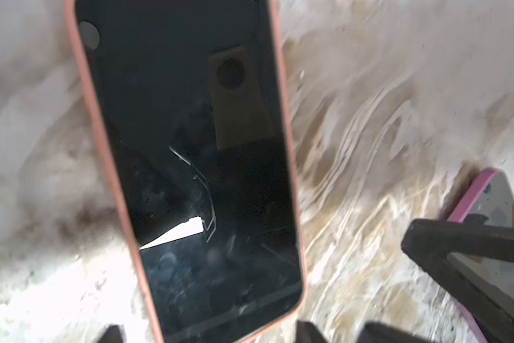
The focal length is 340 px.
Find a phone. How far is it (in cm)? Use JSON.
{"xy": [173, 24], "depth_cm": 11.7}
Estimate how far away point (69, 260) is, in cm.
12.6
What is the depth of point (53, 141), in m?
0.117
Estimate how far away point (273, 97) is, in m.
0.138
